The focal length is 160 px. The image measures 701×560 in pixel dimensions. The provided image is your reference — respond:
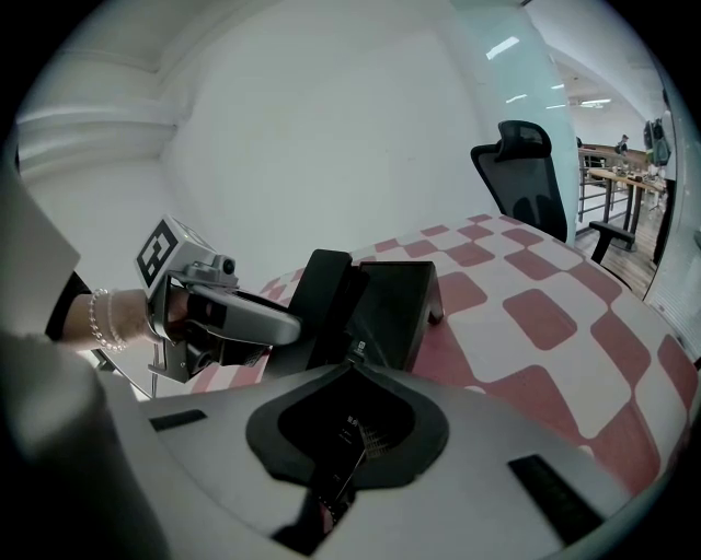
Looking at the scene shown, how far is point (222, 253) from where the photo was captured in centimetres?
110.2

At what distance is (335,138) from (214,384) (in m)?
1.10

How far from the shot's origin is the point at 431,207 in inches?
35.75

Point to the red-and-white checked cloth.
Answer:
[548,316]

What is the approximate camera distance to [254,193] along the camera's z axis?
0.88m

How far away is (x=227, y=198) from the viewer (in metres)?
0.89

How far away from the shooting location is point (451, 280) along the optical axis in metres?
0.24

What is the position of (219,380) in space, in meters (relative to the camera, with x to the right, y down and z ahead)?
(-0.243, 0.182, 0.225)

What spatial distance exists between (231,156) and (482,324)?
136.6 centimetres

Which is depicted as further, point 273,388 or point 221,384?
point 221,384

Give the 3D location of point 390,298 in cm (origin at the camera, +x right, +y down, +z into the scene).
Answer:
(2.8, 1.3, 12.2)

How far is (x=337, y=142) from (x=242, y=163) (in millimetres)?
601

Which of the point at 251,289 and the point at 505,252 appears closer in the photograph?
the point at 505,252

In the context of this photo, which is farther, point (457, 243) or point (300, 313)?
point (457, 243)

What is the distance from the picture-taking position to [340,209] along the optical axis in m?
0.94

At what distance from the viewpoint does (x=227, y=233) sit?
40.17 inches

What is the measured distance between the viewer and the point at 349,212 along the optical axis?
3.109ft

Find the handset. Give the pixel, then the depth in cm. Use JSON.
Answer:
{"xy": [324, 288], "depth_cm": 13.9}

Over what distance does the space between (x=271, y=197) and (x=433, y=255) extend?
1.00 metres
